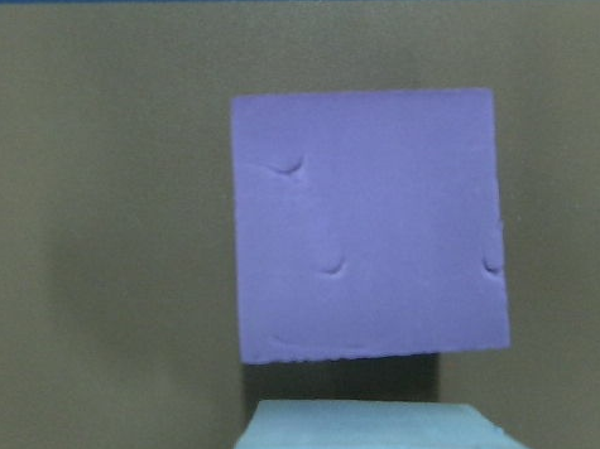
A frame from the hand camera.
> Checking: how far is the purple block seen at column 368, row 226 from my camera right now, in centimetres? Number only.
13.2
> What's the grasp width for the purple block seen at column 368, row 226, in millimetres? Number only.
60
